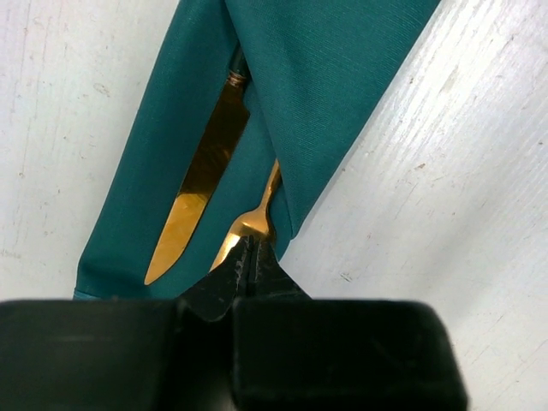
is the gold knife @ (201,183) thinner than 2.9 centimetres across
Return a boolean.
true
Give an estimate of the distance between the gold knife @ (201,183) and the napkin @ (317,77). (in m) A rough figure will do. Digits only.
0.07
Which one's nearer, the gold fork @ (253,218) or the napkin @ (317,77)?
napkin
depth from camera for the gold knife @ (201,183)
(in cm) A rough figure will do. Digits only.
16
